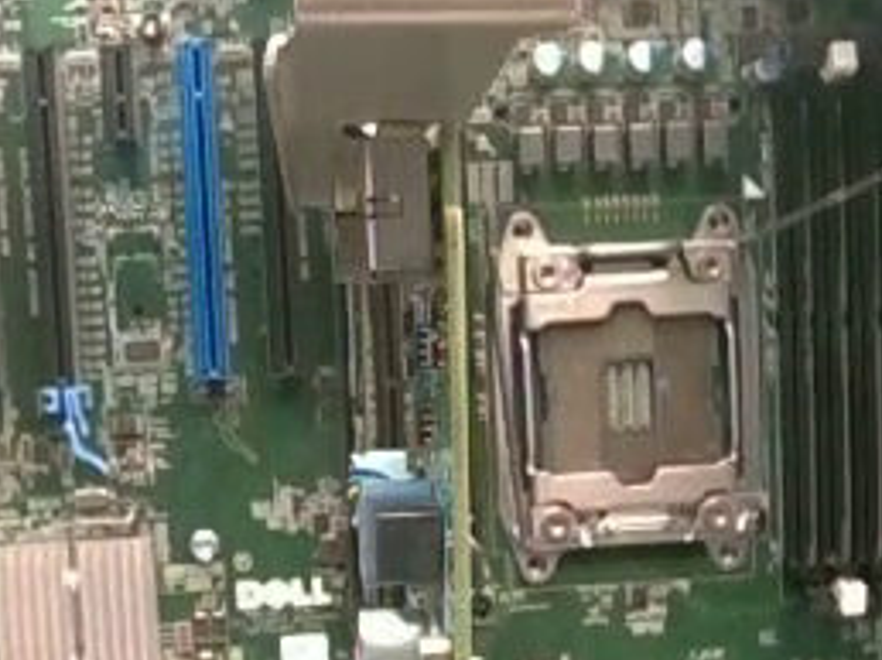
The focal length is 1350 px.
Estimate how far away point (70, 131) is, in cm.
36.4
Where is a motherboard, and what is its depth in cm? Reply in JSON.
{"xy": [152, 494], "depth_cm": 37.4}
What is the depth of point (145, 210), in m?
0.367
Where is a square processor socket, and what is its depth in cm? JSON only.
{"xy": [630, 340], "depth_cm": 37.6}
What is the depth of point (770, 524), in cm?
38.5
